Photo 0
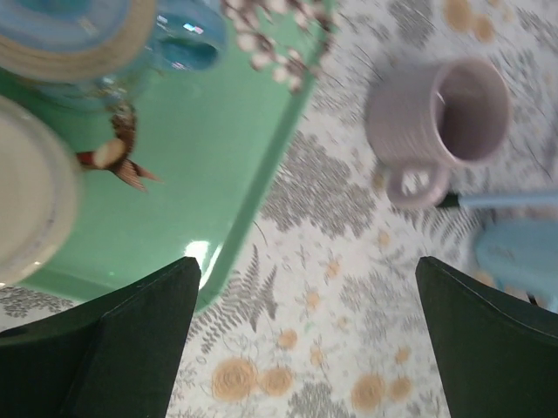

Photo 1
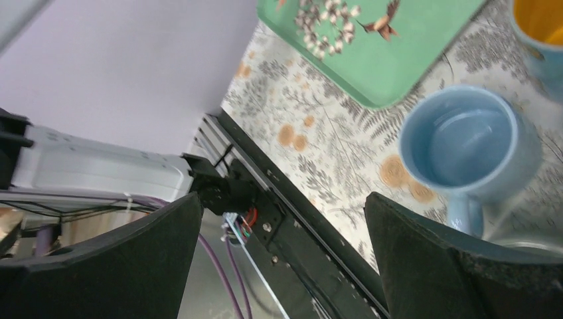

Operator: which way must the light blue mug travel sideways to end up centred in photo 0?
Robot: Left
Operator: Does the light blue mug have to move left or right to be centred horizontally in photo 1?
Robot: Left
